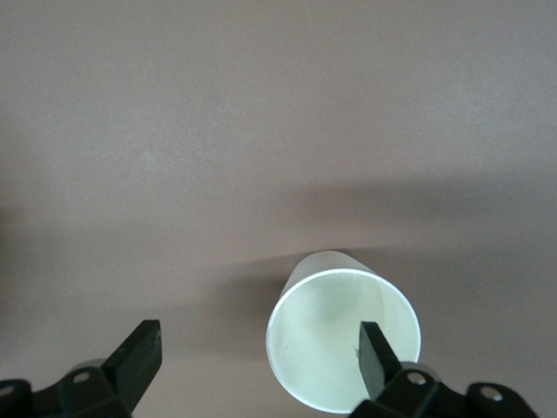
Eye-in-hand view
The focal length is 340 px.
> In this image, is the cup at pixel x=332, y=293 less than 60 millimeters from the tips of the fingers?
No
